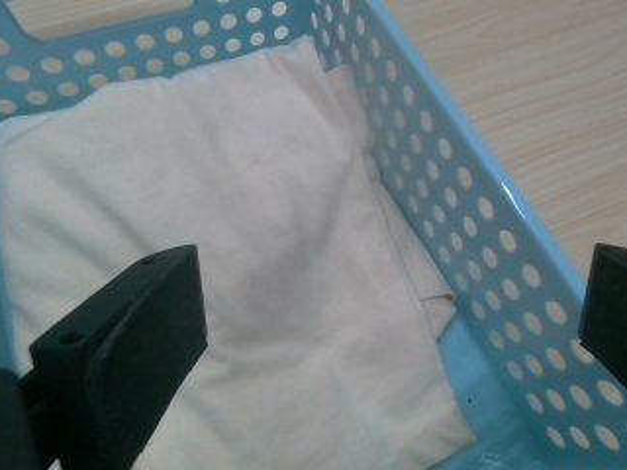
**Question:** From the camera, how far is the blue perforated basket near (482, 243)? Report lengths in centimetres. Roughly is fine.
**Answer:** 17 cm.

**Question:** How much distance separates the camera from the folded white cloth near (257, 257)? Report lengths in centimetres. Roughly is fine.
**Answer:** 18 cm.

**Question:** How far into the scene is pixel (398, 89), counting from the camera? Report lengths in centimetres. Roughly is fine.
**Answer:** 19 cm.

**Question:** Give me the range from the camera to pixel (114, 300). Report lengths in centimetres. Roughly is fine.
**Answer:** 7 cm.

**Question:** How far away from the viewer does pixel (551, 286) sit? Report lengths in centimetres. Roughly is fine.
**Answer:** 14 cm.

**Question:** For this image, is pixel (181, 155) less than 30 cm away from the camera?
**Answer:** Yep.

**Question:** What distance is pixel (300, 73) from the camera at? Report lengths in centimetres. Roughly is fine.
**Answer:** 22 cm.

